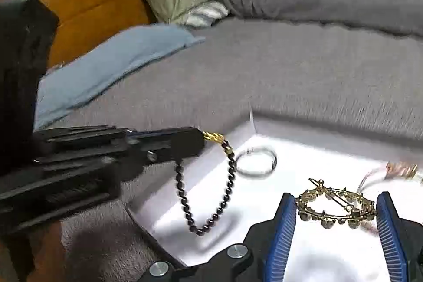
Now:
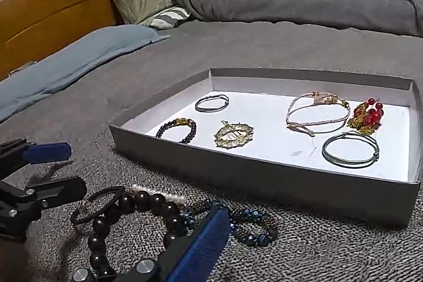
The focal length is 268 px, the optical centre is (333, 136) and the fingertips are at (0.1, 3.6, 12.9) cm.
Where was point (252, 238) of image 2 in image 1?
out of view
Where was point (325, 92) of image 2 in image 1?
[402, 162]
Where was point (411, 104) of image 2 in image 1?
out of view
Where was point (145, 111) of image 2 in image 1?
[169, 179]
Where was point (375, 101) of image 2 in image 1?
out of view
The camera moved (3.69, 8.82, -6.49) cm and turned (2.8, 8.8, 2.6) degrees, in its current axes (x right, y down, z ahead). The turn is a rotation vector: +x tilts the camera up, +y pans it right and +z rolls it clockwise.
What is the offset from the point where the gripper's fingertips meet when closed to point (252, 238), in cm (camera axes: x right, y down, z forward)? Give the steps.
Same point in image 1: out of view, so can't triangulate
Depth by eye ≈ 14.3 cm
Right of the camera ≈ -4.7 cm
Down from the camera ≈ 6.0 cm
From the fingertips = (right, down, depth) − fingertips = (-4.7, 6.0, 14.3) − (0.1, 3.6, 12.9) = (-4.8, 2.4, 1.4) cm
Between the fingers? no
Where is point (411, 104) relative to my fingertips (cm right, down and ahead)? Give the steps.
Same point in image 1: out of view, so can't triangulate
Depth by eye ≈ 29.2 cm
Right of the camera ≈ 8.7 cm
Down from the camera ≈ -3.6 cm
From the fingertips = (right, down, depth) − fingertips = (8.7, -3.6, 29.2) − (0.1, 3.6, 12.9) = (8.6, -7.2, 16.3) cm
Between the fingers? no
